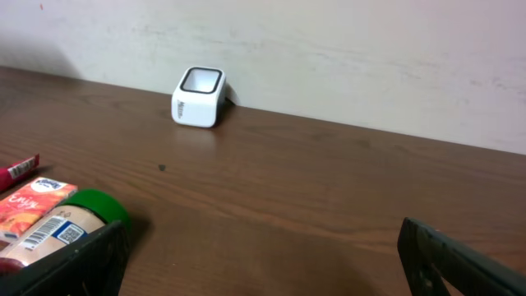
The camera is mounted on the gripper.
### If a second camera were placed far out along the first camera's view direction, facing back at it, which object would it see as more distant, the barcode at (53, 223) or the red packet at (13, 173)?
The barcode.

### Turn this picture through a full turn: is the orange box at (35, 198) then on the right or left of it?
Left.

